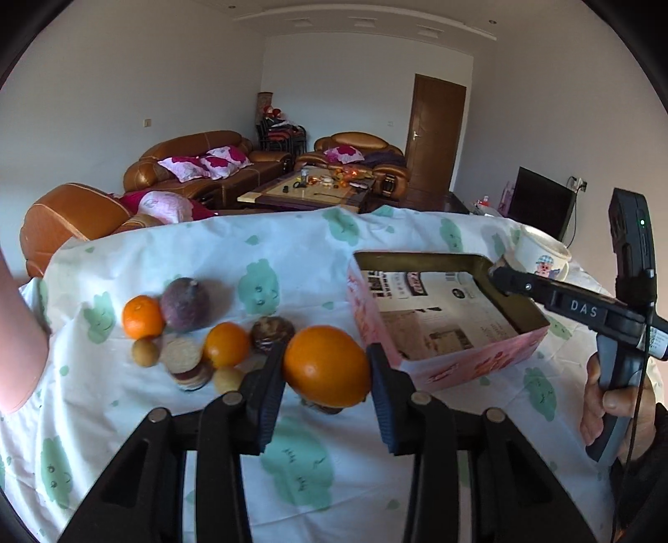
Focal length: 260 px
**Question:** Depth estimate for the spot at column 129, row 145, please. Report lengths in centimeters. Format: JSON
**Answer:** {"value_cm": 164.0}

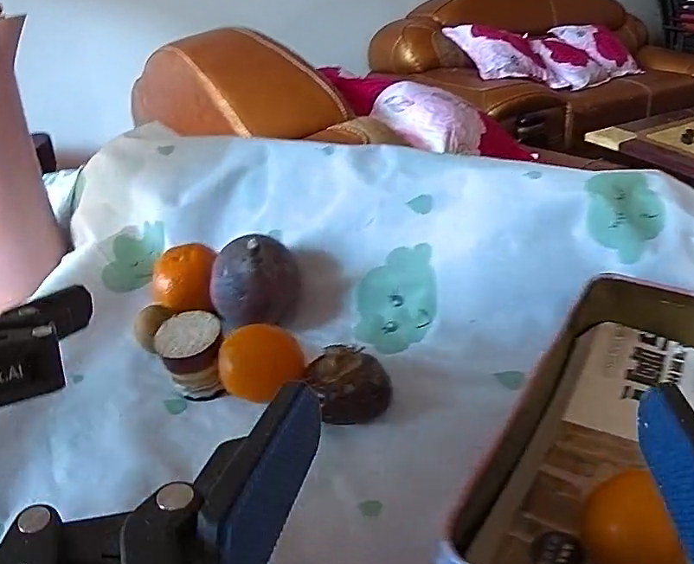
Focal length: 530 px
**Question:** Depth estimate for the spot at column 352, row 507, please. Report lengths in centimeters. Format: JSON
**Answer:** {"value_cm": 18.8}

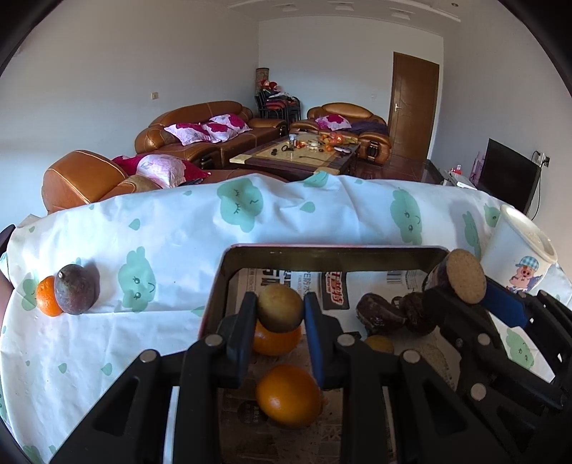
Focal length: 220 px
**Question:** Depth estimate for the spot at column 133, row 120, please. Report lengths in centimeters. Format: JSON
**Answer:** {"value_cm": 176.7}

